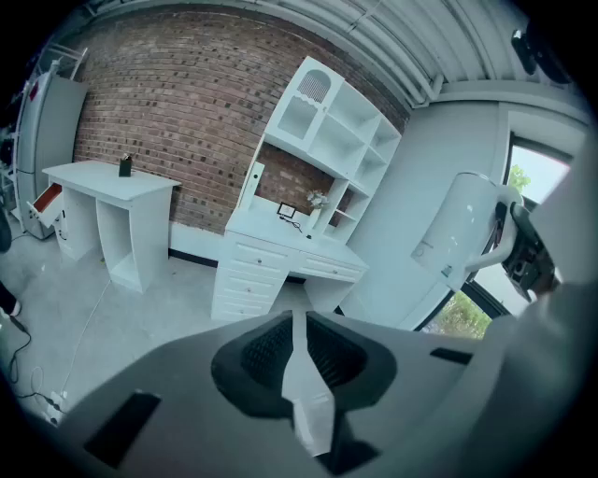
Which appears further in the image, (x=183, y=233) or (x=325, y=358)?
(x=183, y=233)

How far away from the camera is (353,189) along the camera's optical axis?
121.0 centimetres

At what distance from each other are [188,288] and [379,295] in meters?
1.729

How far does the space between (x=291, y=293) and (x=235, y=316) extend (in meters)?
0.742

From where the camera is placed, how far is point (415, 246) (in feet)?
3.351

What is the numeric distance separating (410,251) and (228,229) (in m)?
1.383

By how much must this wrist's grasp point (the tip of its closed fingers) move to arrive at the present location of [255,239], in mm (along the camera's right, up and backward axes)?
(-222, 50, -567)

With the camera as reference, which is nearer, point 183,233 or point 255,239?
point 255,239

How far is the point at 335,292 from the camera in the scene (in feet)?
4.219

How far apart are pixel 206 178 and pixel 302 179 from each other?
85.9 centimetres

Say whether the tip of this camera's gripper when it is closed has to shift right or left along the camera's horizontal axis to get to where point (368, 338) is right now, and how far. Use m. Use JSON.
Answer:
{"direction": "right", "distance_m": 0.029}

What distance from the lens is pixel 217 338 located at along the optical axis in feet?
0.194

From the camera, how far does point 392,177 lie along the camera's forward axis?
135.9 centimetres

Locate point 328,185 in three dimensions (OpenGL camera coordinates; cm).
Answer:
(29.8, 54.5, -136.9)

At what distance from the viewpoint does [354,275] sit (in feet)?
3.465

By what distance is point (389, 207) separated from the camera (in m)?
1.338

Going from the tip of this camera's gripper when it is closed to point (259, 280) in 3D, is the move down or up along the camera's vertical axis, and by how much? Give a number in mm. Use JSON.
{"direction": "down", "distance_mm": 196}

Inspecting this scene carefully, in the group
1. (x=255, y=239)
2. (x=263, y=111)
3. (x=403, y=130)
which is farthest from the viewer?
(x=403, y=130)

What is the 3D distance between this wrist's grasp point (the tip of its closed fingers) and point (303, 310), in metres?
1.459

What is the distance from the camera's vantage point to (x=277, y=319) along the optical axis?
0.091 metres

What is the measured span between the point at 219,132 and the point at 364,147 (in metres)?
1.186

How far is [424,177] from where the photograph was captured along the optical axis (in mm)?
1030

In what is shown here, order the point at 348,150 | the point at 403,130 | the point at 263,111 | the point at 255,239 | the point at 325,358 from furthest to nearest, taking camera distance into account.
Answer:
the point at 403,130 > the point at 348,150 > the point at 263,111 > the point at 255,239 > the point at 325,358

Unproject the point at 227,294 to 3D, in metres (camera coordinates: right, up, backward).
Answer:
(-0.446, -0.349, -0.795)

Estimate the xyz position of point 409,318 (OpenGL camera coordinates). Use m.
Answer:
(0.892, -0.647, -0.876)

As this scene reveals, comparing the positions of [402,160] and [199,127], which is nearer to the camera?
[199,127]

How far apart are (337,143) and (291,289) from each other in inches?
63.70
